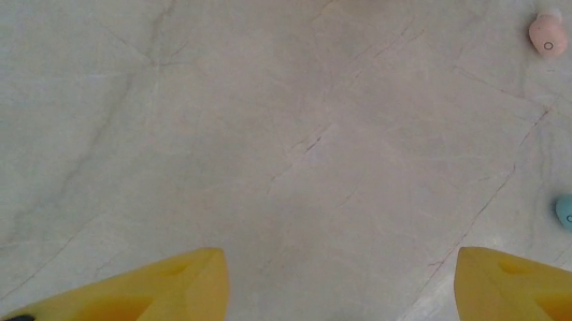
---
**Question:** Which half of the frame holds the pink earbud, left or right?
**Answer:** right

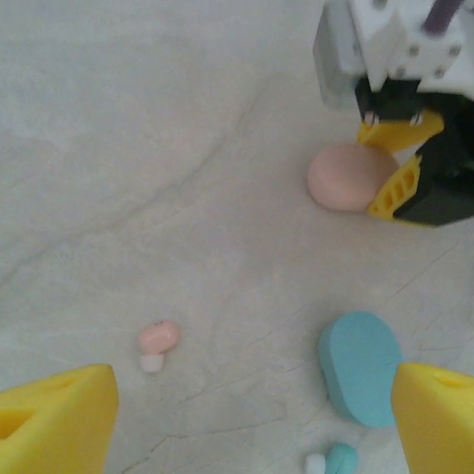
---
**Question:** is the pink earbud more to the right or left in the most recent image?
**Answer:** left

